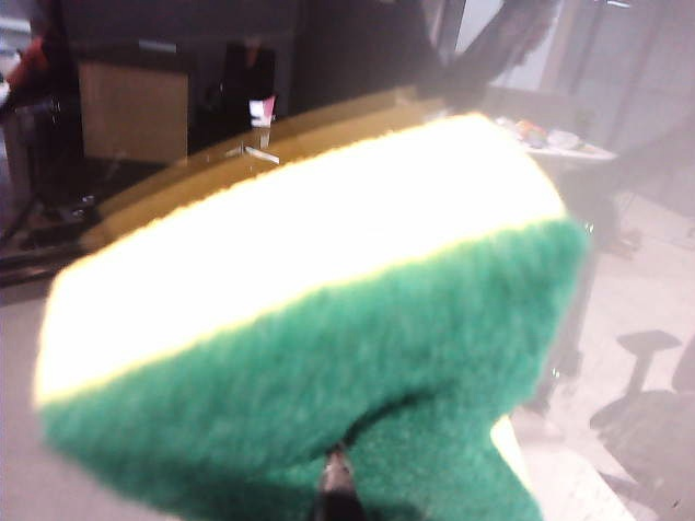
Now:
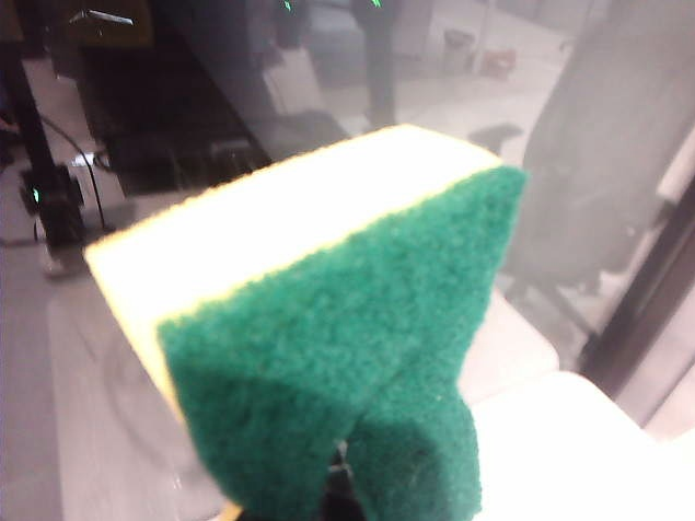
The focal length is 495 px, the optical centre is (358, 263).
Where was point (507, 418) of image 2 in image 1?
out of view
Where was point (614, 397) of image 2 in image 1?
out of view
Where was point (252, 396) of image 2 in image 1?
on the gripper
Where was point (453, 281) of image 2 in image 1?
moved
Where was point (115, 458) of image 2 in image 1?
out of view
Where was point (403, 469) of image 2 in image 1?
moved
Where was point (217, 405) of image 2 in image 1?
on the gripper
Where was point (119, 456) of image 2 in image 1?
out of view
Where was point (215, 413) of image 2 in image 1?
on the gripper
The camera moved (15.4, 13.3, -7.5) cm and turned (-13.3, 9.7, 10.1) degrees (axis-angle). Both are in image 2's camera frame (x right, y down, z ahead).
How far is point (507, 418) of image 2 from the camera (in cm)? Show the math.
Same point in image 1: out of view, so can't triangulate
Depth ≈ 71.5 cm
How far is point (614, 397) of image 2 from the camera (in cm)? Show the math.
Same point in image 1: out of view, so can't triangulate
Depth ≈ 89.4 cm
